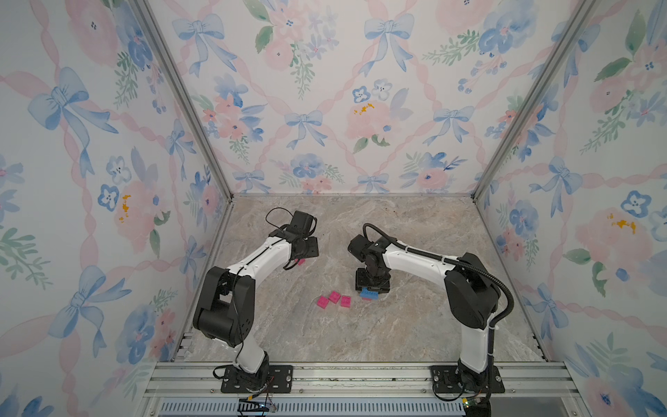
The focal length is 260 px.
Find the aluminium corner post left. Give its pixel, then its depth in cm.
(223, 182), 118.3 cm
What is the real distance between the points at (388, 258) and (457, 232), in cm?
59.5
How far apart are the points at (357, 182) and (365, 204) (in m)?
0.11
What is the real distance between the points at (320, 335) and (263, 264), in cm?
41.2
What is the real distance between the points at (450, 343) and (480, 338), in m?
0.29
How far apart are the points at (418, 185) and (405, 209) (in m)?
0.14
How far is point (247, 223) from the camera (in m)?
1.13
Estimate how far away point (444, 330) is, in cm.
85.3
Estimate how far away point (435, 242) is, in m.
1.07
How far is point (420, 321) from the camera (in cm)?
86.9
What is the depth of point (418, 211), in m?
1.17
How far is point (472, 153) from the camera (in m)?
1.10
